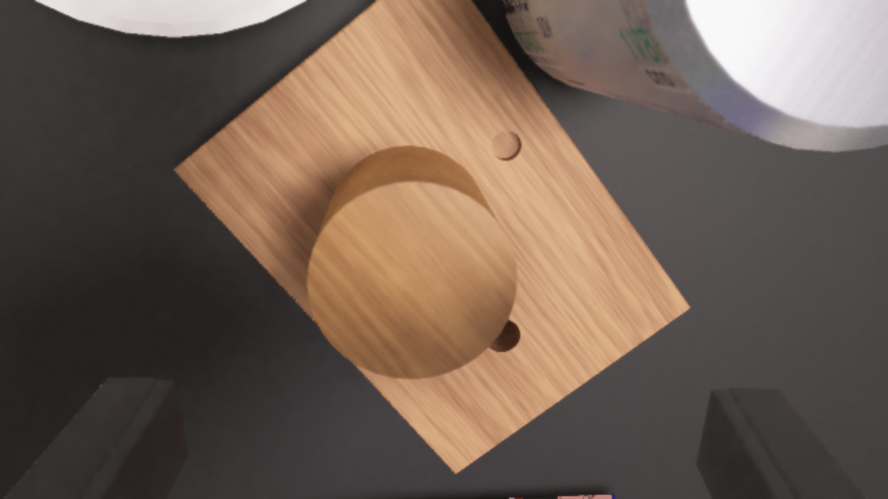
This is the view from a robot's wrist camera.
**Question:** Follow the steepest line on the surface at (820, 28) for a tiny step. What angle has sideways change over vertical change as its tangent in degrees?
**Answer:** 90

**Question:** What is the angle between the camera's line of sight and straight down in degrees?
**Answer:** 18

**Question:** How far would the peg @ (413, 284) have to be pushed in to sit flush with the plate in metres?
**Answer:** 0.05

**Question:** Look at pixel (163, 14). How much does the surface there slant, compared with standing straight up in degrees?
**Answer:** 27

